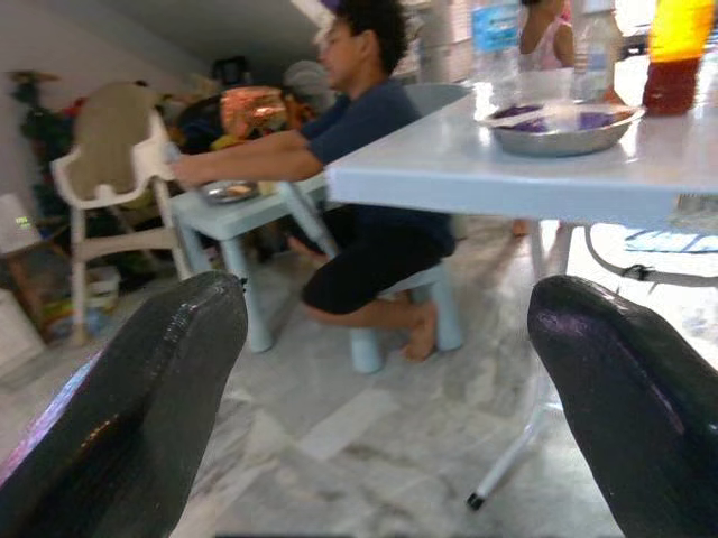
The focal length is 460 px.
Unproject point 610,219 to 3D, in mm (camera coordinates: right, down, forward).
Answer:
(230, -47, 419)

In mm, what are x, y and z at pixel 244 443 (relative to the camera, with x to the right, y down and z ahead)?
(-304, 451, 1180)

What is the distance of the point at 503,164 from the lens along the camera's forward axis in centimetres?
49.2

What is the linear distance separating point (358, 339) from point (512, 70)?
841mm

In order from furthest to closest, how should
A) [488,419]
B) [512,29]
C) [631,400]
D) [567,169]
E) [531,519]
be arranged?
[488,419]
[531,519]
[512,29]
[567,169]
[631,400]

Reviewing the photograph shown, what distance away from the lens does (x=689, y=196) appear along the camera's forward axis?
14.80 inches

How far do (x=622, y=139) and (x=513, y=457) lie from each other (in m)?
0.725

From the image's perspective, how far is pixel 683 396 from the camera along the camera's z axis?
0.198ft

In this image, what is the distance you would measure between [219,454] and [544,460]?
0.786m

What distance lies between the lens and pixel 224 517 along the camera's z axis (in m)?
1.009

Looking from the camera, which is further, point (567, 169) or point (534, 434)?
point (534, 434)

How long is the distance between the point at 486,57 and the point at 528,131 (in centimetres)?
21.2

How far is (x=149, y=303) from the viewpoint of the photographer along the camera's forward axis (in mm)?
80

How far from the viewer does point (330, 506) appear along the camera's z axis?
0.992 metres

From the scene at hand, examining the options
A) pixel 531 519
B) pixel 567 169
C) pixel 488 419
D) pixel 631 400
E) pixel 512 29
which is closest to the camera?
pixel 631 400

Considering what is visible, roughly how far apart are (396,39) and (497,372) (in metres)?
0.892

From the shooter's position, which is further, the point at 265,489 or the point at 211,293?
the point at 265,489

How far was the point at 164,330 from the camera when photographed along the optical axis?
6.9cm

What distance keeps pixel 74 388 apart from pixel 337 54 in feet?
3.621

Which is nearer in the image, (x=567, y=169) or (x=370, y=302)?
(x=567, y=169)

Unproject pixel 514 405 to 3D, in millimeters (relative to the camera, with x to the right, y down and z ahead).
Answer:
(386, 343, 1151)

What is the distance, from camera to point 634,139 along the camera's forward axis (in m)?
0.495

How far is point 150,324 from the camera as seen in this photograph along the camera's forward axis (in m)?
0.071
